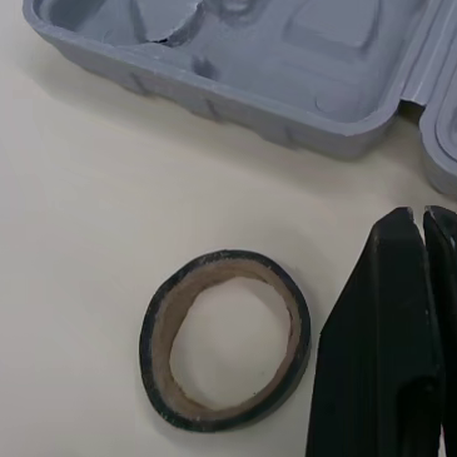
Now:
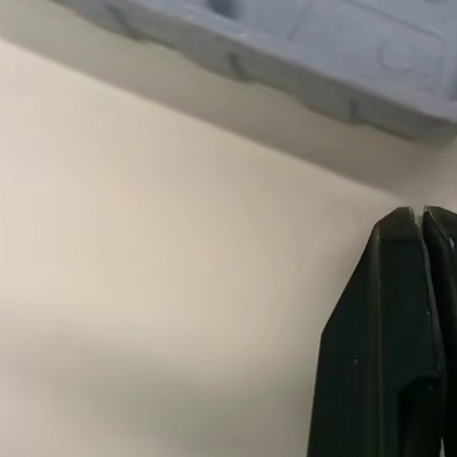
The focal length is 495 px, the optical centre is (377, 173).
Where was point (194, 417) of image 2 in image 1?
out of view
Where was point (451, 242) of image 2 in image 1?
on the gripper
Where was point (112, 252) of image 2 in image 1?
out of view
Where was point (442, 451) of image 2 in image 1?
on the gripper
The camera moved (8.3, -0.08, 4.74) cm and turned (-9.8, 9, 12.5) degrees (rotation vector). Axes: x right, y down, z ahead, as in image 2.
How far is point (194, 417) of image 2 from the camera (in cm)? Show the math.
In image 1: out of view, so can't triangulate
Estimated depth ≈ 8.6 cm
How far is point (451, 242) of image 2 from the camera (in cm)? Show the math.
In image 1: it moves with the camera, so can't triangulate
Estimated depth ≈ 8.1 cm
